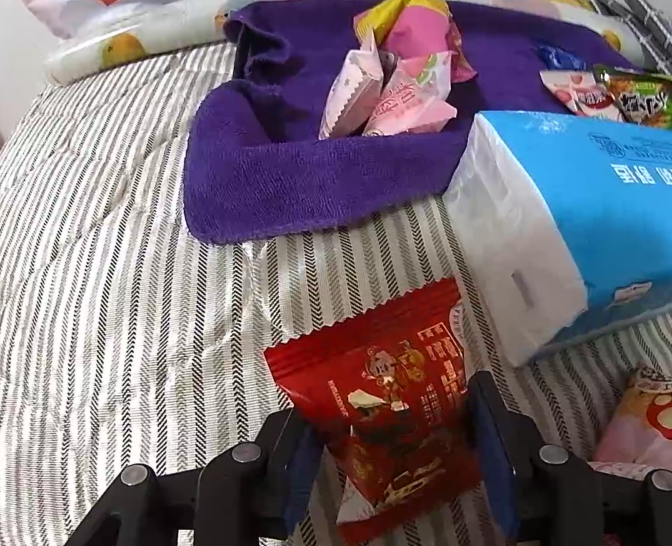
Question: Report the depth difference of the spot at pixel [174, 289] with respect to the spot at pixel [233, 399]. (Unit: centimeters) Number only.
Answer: 2.5

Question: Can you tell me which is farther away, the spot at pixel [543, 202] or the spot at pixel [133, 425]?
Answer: spot at pixel [133, 425]

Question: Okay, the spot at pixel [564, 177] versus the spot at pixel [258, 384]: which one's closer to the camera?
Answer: spot at pixel [564, 177]

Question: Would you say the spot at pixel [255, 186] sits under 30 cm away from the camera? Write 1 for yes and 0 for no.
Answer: 1

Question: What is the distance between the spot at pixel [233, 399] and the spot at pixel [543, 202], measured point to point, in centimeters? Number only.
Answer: 12.2

